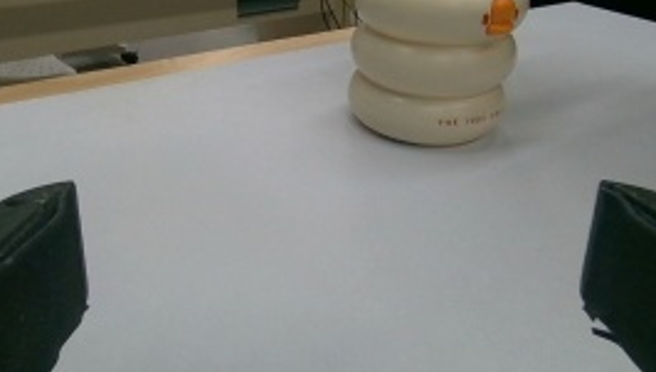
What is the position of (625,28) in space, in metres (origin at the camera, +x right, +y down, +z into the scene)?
(0.320, -0.172, 0.607)

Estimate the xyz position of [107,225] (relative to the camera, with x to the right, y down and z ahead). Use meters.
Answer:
(-0.110, 0.020, 0.257)

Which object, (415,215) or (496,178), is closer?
(415,215)

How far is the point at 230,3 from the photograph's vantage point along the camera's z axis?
5.014 feet

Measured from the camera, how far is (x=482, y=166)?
0.331 m

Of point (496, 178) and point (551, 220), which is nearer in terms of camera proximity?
point (551, 220)

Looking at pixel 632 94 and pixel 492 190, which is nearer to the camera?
pixel 492 190

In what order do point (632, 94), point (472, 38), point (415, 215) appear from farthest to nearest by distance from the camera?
point (632, 94) > point (472, 38) > point (415, 215)

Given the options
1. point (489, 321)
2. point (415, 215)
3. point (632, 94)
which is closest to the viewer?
point (489, 321)

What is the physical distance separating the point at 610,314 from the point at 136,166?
0.273 metres

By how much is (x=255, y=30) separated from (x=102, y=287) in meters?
1.479

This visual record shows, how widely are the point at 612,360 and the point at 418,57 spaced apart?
181 mm

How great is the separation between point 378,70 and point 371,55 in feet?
0.033

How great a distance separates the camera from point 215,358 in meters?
0.196

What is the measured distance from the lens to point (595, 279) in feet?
0.290

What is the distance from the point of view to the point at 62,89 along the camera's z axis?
17.54 inches

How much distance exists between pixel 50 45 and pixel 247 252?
1314 mm

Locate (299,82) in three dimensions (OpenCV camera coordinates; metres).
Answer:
(-0.024, -0.084, 0.429)

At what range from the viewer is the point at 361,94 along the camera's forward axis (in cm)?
34.8

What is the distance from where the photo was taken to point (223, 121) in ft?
1.190

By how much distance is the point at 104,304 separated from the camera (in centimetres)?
21.3

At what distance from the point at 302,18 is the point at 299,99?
1367mm

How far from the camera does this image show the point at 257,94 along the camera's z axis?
40.6cm
